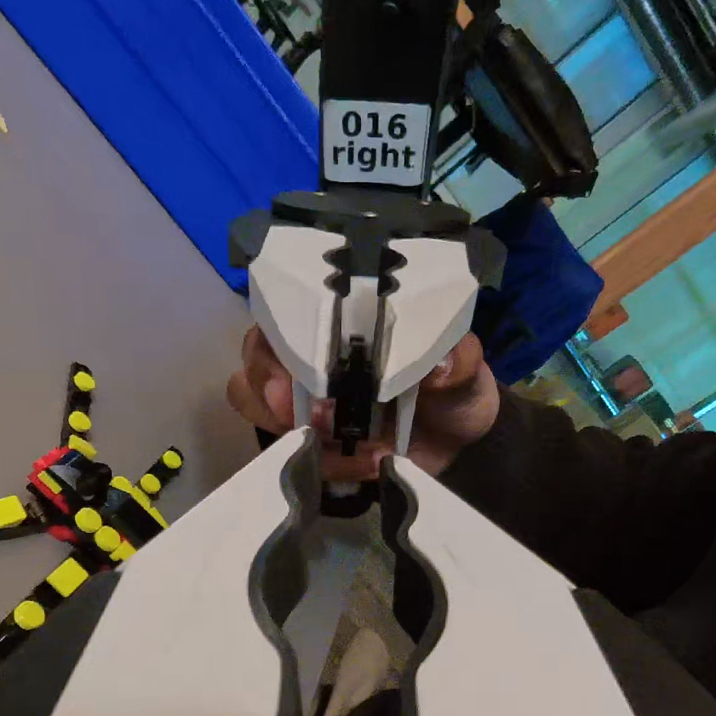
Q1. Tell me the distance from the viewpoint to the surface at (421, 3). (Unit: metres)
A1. 0.26 m

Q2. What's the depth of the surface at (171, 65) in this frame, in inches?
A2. 19 in

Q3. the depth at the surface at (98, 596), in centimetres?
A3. 9 cm

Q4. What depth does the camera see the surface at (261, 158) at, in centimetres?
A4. 48 cm

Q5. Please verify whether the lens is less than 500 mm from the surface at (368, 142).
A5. Yes

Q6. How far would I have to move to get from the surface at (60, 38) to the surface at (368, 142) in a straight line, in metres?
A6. 0.30 m

